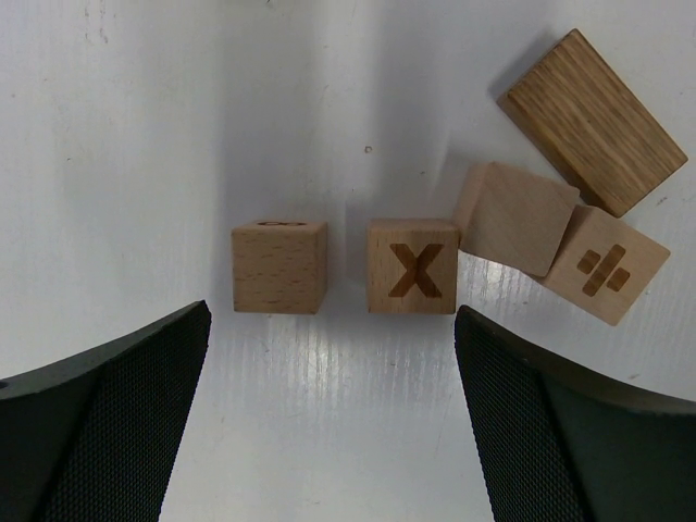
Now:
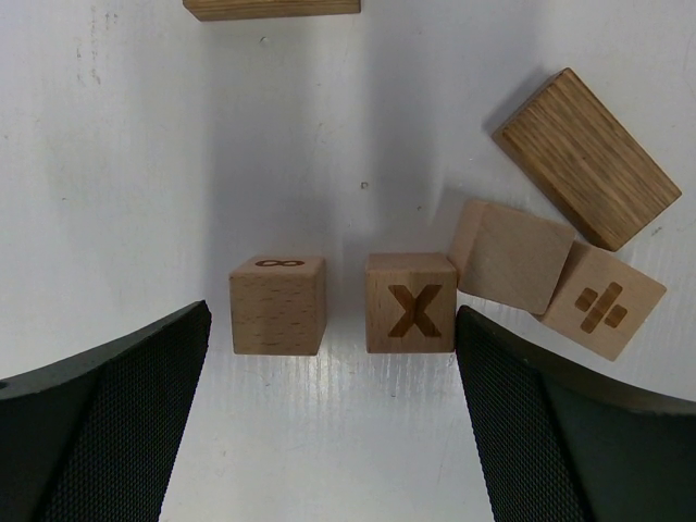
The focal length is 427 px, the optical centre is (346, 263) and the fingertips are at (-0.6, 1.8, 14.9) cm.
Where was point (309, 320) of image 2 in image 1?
[310, 278]
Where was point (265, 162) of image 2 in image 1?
[271, 126]
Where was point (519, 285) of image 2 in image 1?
[521, 246]
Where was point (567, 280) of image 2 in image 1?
[569, 241]
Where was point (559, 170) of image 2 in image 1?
[564, 133]
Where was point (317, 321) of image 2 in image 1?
[317, 279]
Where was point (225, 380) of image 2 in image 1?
[225, 344]
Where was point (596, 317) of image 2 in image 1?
[598, 279]
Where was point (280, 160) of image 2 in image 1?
[285, 124]
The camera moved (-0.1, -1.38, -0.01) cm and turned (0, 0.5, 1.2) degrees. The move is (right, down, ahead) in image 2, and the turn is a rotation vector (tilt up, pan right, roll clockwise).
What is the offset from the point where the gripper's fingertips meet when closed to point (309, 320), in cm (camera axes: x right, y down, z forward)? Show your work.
Match in image 1: (310, 278)
Lens distortion: small
Without the rotation = (310, 278) rotated by (0, -0.5, -1.2) degrees = (307, 279)
Parallax in y = 279 − 320 = -41 px
Pixels from centre = 279 − 263 = 16 px
Depth = (focal length × move down − pixels from centre × move ahead) ÷ parallax = (427 × (-1.38) − 16 × (-0.01)) ÷ (-41) = (-589.26 − (-0.16)) ÷ (-41) = -589.1 ÷ (-41) = 14.4 cm
Right of the camera = (x − centre x) × depth ÷ focal length = (309 − 346) × 14.4 ÷ 427 = -1.2 cm
Down from the camera = (y − centre y) × depth ÷ focal length = (320 − 263) × 14.4 ÷ 427 = 1.9 cm
Offset = (right, down, depth) − fingertips = (-1.2, 1.9, 14.4) − (-0.6, 1.8, 14.9) = (-0.6, 0.1, -0.5) cm
Between the fingers? yes
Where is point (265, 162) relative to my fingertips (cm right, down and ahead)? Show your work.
Match in image 1: (271, 126)
Lens distortion: small
Without the rotation = (271, 126) rotated by (0, -0.5, -1.2) degrees = (264, 127)
Parallax in y = 127 − 162 = -35 px
Pixels from centre = 127 − 263 = -136 px
Depth = (focal length × move down − pixels from centre × move ahead) ÷ parallax = (427 × (-1.38) − (-136) × (-0.01)) ÷ (-35) = (-589.26 − 1.36) ÷ (-35) = -590.62 ÷ (-35) = 16.9 cm
Right of the camera = (x − centre x) × depth ÷ focal length = (265 − 346) × 16.9 ÷ 427 = -3.2 cm
Down from the camera = (y − centre y) × depth ÷ focal length = (162 − 263) × 16.9 ÷ 427 = -4.0 cm
Offset = (right, down, depth) − fingertips = (-3.2, -4.0, 16.9) − (-0.6, 1.8, 14.9) = (-2.6, -5.8, 2.0) cm
Between the fingers? no
